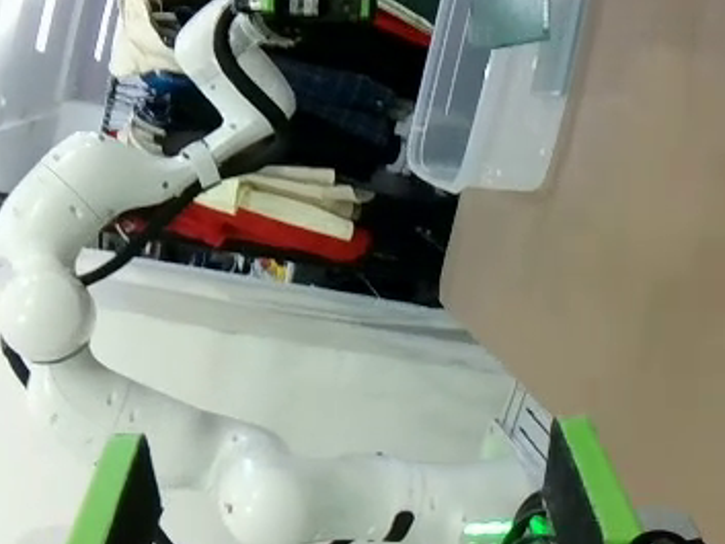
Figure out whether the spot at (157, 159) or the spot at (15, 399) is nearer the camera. The spot at (157, 159)
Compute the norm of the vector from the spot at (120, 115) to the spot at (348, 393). 1.00 meters
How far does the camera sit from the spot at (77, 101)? 6.39 meters
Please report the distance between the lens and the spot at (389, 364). 2.01 meters
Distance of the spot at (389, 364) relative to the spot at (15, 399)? 1.03 meters
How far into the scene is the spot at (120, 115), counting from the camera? 1.99 meters
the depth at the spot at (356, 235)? 2.06 meters
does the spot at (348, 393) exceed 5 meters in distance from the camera No
